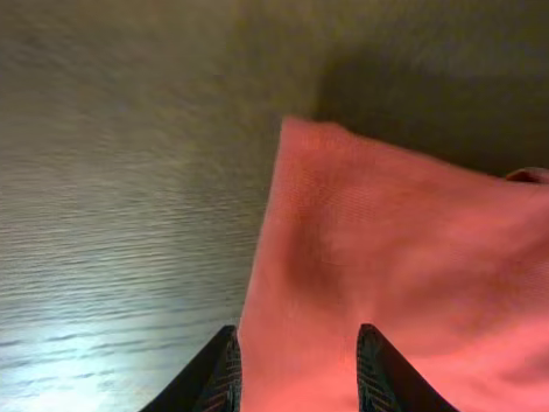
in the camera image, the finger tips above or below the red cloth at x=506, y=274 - below
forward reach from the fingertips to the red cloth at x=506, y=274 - 2.2 inches
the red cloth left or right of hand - right
